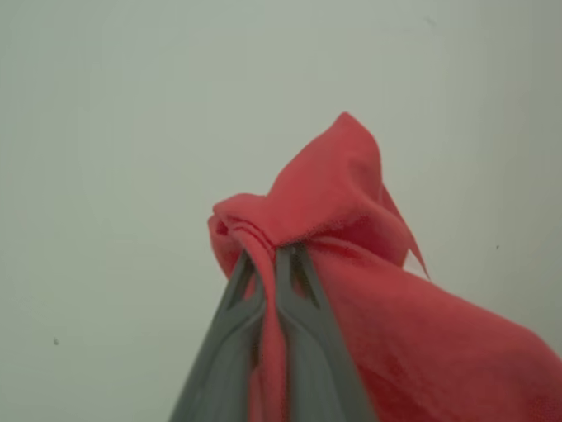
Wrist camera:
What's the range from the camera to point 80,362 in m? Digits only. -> 0.345
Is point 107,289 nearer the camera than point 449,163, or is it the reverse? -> point 107,289
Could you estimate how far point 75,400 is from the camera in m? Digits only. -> 0.344
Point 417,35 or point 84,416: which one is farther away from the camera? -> point 417,35
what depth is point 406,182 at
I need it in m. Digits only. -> 0.494
